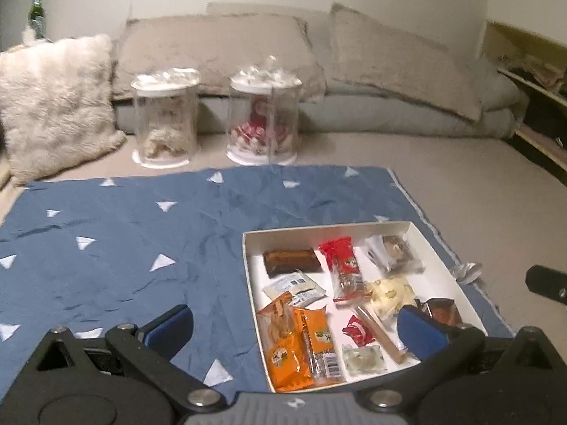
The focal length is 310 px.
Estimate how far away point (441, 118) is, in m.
1.096
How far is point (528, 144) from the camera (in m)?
1.156
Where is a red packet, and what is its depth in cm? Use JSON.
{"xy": [344, 264], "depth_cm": 48.4}
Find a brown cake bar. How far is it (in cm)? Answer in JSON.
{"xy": [291, 261], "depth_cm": 50.3}
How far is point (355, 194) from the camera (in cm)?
69.8
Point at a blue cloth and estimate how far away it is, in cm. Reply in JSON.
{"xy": [109, 247], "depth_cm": 48.2}
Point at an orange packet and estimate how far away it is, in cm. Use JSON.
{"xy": [291, 352], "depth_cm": 34.8}
